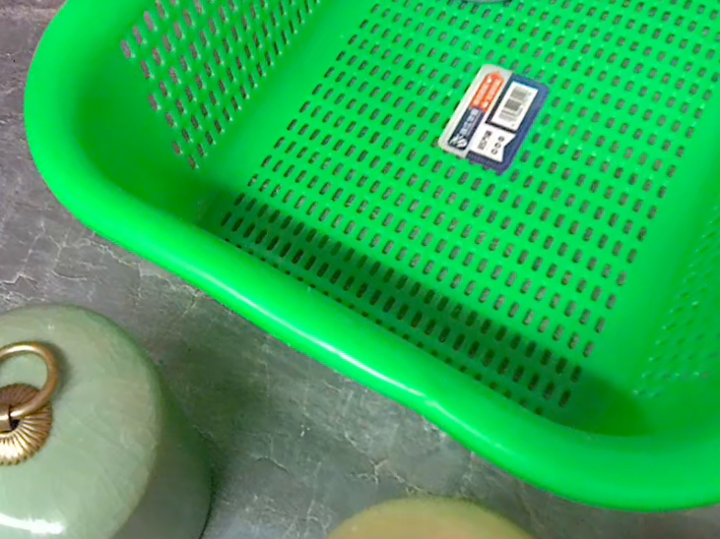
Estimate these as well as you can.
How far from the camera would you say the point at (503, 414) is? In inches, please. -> 6.7
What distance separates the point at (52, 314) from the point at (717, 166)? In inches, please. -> 11.2
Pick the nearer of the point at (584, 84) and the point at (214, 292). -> point at (214, 292)
